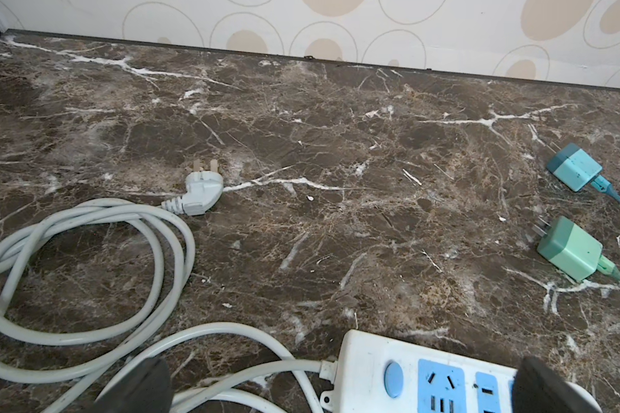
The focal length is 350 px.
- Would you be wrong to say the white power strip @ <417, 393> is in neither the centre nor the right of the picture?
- Yes
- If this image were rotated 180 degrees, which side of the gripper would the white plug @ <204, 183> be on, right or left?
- Right
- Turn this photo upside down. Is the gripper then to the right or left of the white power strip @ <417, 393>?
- Right
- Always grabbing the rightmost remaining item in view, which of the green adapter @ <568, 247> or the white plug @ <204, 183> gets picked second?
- The white plug
